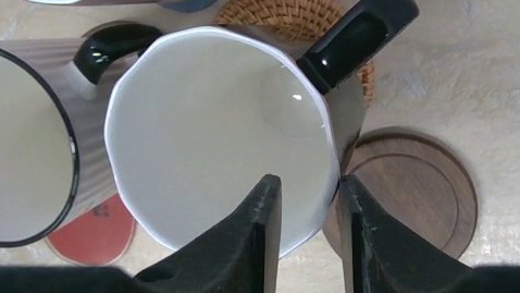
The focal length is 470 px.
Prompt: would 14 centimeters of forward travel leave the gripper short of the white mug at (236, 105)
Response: No.

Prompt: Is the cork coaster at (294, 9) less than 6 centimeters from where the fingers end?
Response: No.

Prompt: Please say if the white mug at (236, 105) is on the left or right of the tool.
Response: Left.

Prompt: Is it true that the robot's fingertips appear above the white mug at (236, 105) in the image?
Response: No.

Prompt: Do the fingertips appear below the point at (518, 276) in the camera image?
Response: No.

